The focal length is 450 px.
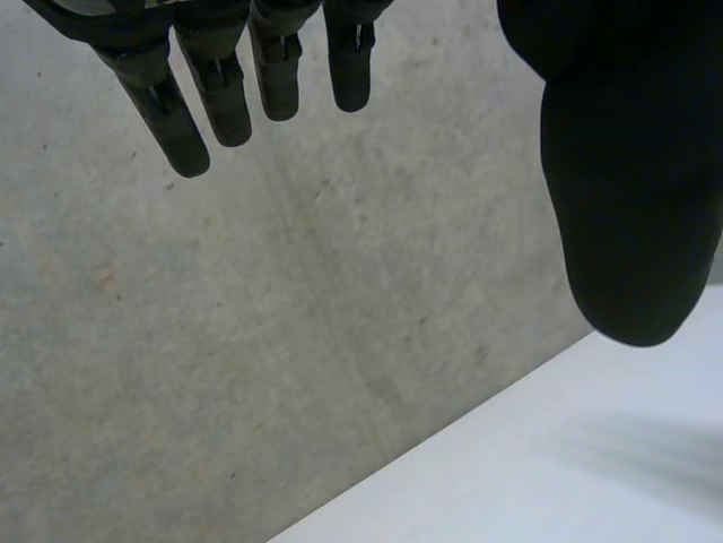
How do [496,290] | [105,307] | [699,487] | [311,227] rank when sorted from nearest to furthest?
[699,487] → [105,307] → [311,227] → [496,290]

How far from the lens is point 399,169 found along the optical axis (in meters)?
0.718

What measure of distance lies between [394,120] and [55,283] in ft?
1.755

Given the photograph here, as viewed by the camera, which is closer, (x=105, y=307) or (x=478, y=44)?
(x=105, y=307)

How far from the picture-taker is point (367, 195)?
2.276 ft

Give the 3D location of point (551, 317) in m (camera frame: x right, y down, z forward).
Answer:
(0.340, 0.076, 0.795)

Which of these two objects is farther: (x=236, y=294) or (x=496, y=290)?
(x=496, y=290)

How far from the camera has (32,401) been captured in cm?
51.7

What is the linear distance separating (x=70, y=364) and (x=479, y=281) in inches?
23.65

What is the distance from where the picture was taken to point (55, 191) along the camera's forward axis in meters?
0.547

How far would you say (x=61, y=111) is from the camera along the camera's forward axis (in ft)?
1.829

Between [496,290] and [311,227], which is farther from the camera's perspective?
[496,290]

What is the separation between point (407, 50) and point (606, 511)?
702 mm

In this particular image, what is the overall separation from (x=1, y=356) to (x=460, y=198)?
67.2 centimetres

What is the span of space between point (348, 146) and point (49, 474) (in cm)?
58.2

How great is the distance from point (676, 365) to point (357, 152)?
1.752ft

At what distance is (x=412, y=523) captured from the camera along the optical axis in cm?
49.0

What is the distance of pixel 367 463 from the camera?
650 mm

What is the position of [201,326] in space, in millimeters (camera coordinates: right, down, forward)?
(-215, 68, 590)

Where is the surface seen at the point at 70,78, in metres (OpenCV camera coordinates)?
(-0.375, -0.253, 0.565)

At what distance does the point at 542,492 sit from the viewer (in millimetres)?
447

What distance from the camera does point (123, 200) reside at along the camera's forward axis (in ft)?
1.877

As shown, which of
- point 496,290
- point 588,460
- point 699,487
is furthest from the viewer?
point 496,290
